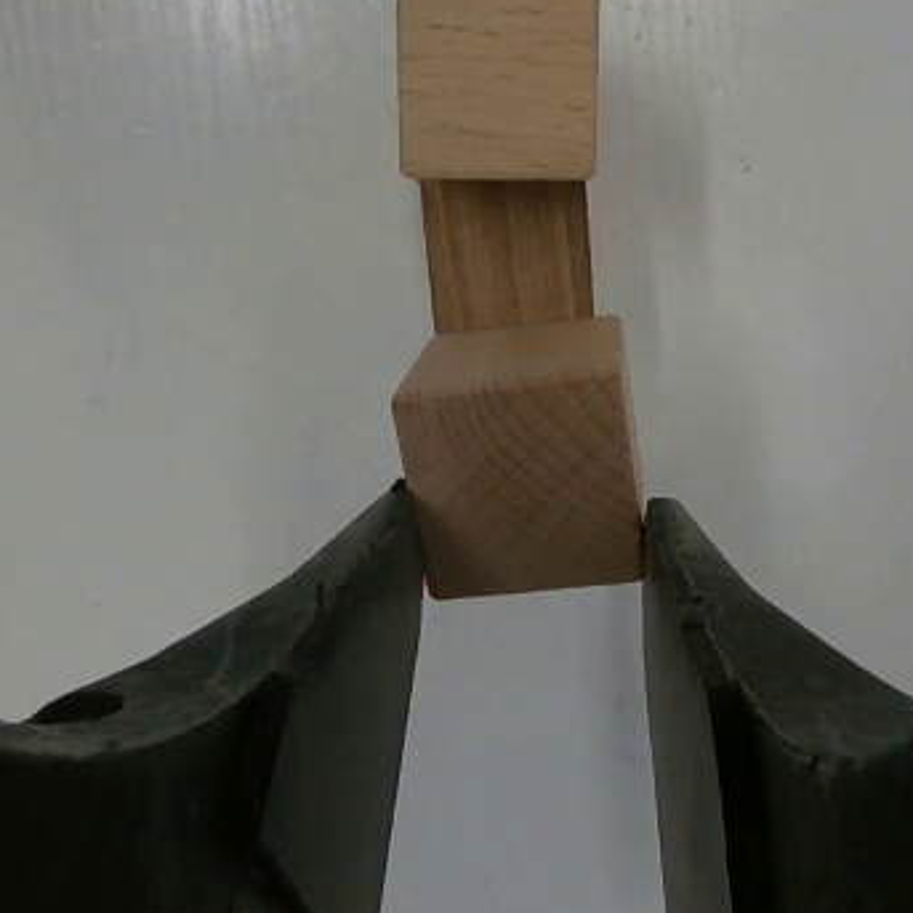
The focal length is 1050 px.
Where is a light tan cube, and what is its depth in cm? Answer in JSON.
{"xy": [517, 453], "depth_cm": 13.5}
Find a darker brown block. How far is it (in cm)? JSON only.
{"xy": [509, 254], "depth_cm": 18.9}
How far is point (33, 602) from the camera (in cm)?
25.5
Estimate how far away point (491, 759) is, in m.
0.266
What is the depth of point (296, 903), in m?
0.081
